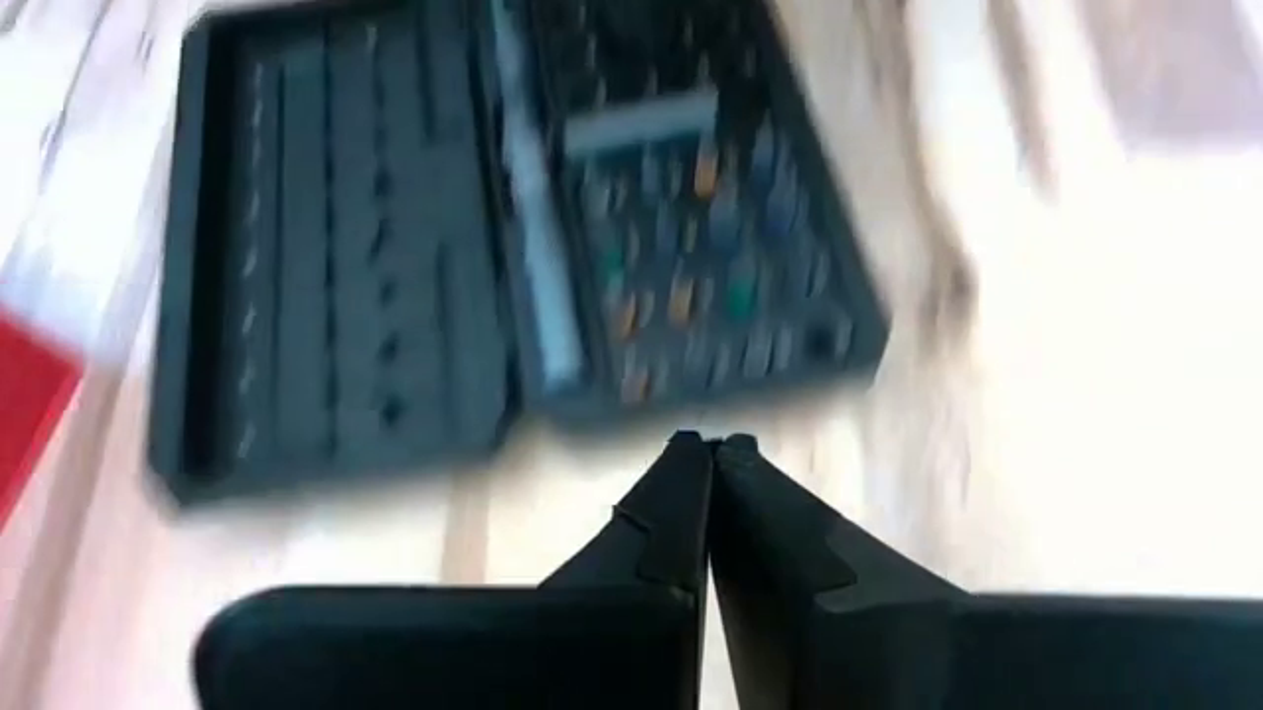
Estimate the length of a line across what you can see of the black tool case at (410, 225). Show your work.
Physical size: about 18.7 cm
Endpoints: (166, 264), (823, 161)
Size in the image = sqrt((823 - 166)^2 + (264 - 161)^2) = 665 px
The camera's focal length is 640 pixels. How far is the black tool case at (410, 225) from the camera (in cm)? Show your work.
Depth = focal length * physical size / size in the image = 640 * 18.7 / 665 = 18.0 cm
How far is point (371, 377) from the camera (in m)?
0.17
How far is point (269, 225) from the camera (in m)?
0.19
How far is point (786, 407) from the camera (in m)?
0.17
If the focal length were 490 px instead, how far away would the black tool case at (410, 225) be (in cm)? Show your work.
Depth = focal length * physical size / size in the image = 490 * 18.7 / 665 = 13.8 cm
